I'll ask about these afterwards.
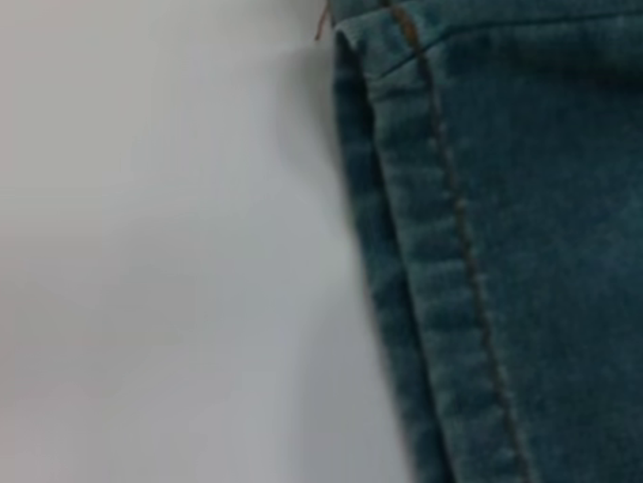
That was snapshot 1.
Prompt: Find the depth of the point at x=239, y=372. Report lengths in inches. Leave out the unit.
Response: 6.2

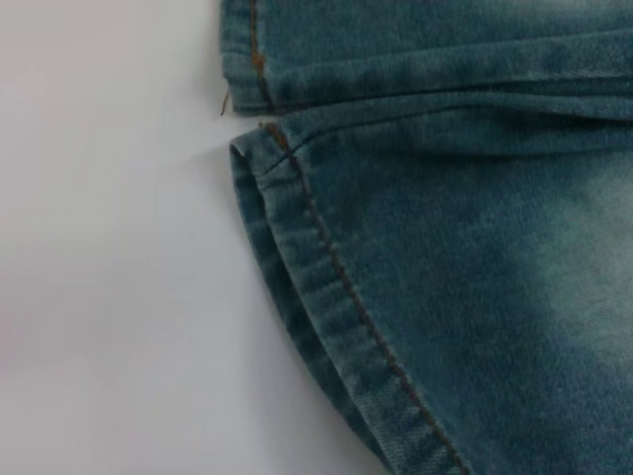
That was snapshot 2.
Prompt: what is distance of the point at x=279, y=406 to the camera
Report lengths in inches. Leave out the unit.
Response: 6.2

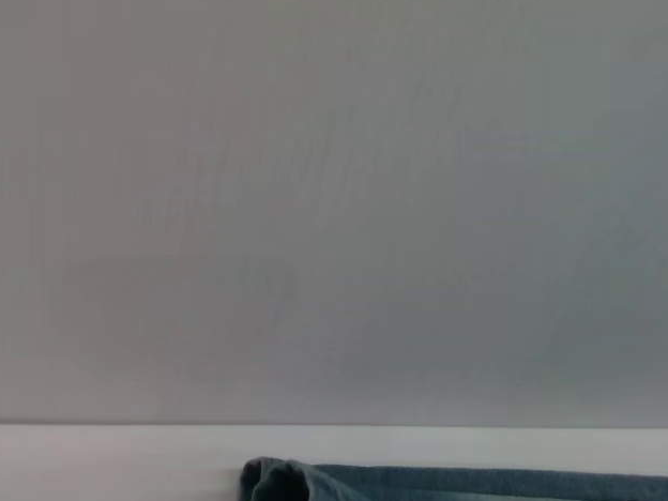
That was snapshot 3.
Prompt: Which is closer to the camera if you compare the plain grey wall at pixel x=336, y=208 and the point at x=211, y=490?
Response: plain grey wall at pixel x=336, y=208

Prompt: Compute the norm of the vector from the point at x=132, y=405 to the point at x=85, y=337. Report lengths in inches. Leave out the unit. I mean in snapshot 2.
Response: 0.9

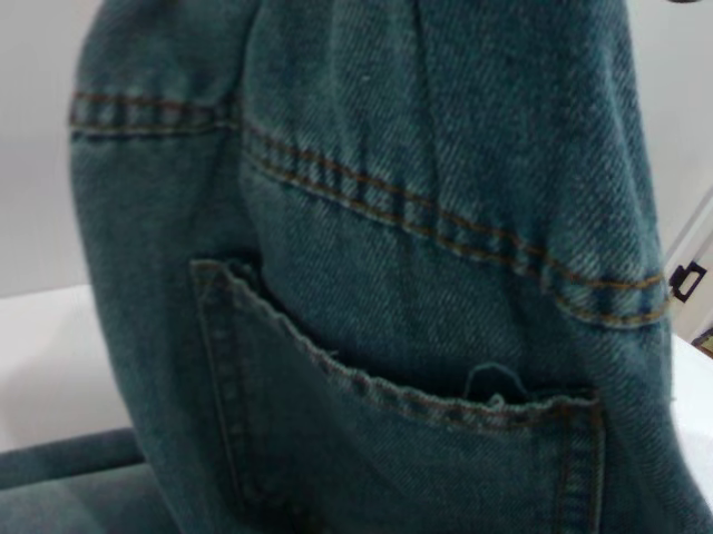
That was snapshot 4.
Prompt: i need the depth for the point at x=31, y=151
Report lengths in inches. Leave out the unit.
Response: 11.7

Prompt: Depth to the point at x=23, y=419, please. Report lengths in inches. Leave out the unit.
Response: 11.1

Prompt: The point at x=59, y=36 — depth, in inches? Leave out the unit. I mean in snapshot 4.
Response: 10.8

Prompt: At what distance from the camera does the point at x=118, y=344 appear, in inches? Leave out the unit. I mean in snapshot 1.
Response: 6.3

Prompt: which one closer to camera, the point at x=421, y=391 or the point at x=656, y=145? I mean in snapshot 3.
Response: point at x=656, y=145

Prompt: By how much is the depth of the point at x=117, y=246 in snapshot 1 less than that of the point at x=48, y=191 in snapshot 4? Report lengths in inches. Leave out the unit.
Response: 5.8

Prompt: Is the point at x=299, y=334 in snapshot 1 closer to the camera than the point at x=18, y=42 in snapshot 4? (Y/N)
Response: Y

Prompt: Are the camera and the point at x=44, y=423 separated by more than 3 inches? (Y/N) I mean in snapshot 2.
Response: Y

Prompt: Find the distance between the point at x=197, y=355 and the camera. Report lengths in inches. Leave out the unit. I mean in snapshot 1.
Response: 6.2

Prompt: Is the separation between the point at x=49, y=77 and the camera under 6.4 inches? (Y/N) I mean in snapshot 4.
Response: N

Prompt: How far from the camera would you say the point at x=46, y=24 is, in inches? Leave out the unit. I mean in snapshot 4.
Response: 10.5

